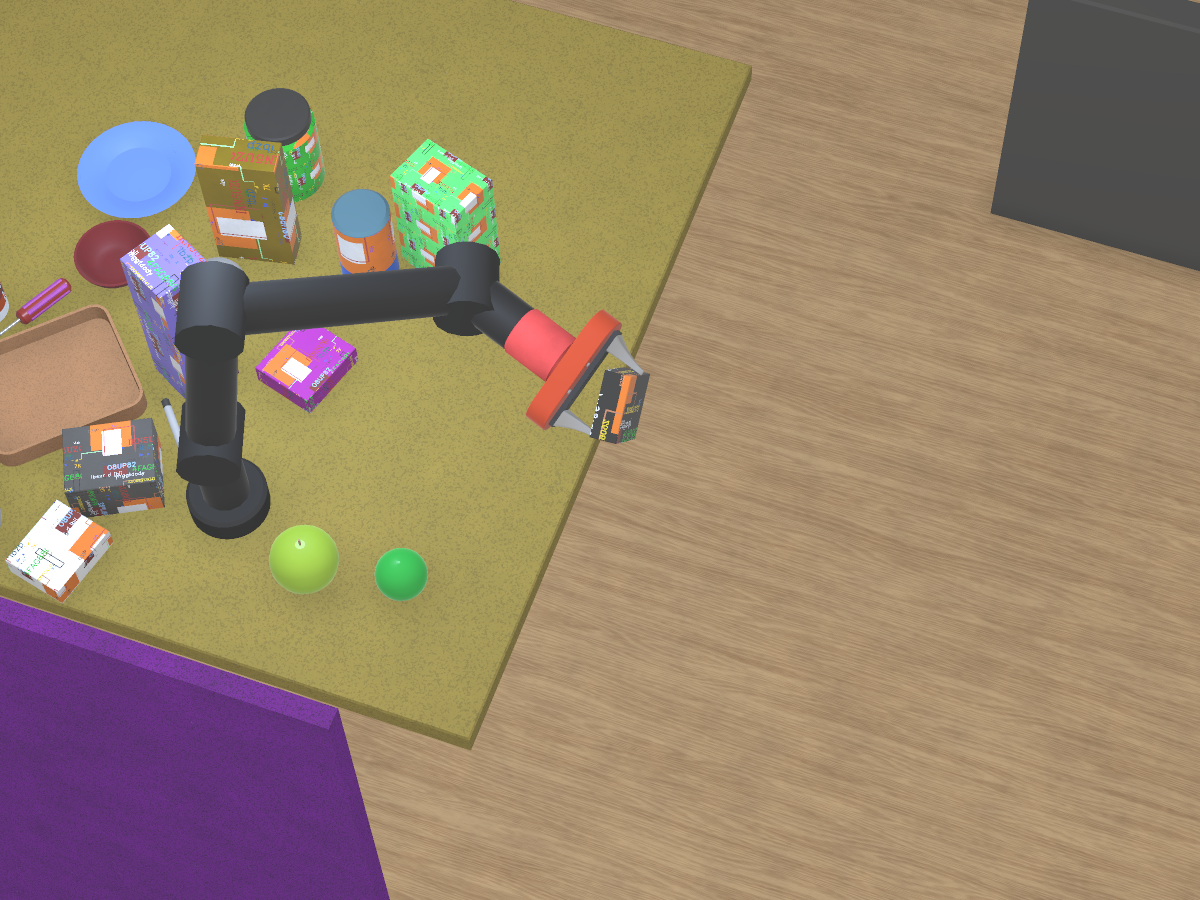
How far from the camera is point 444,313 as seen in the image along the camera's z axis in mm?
2702

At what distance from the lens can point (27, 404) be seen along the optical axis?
295.4 cm

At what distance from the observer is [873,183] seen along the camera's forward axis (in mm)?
4045

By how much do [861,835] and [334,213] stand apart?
3.836ft

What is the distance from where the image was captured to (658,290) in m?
3.02

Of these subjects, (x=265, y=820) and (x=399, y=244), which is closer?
(x=265, y=820)

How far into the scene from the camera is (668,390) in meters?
3.87

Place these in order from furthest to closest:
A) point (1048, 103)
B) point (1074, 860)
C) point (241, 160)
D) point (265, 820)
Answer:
point (1048, 103) → point (1074, 860) → point (241, 160) → point (265, 820)

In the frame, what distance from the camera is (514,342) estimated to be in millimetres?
2697

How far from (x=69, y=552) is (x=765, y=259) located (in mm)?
1467

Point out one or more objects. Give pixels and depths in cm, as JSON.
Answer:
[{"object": "bowl", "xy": [107, 251], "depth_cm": 305.4}, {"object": "can", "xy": [364, 232], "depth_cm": 291.5}]

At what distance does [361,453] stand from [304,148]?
1.205 feet

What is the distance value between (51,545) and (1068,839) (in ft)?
4.75

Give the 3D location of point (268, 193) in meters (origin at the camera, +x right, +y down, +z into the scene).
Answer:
(-0.368, -0.284, 2.922)

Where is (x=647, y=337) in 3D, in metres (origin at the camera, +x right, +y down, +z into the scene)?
(0.071, -0.167, 3.917)

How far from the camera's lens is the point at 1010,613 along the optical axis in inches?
144.71

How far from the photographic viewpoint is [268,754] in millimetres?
2261
